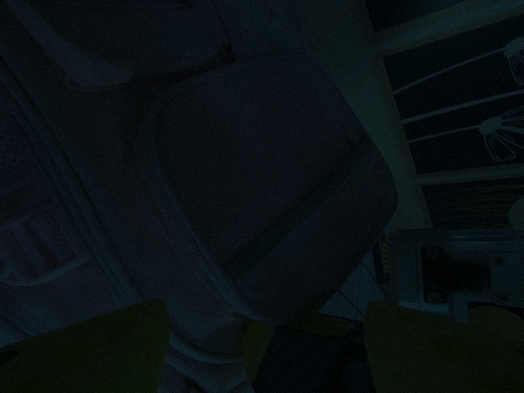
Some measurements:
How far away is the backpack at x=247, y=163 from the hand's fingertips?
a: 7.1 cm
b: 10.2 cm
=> b
